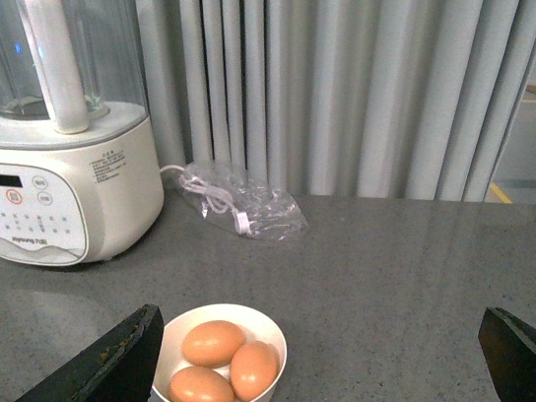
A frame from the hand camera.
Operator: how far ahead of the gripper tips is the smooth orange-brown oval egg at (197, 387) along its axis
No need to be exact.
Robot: Estimated 0.13 meters.
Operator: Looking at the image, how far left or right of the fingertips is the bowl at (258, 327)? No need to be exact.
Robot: Around 0.03 meters left.
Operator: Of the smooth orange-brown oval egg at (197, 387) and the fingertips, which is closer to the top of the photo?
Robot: The fingertips are closer to the top edge than the smooth orange-brown oval egg at (197, 387).
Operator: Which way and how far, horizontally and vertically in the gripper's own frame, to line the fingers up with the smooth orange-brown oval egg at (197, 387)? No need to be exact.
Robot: It's 0.08 meters left and 0.19 meters down.
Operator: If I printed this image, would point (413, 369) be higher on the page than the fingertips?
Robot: No.
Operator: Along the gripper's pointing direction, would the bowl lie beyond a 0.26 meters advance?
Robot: no
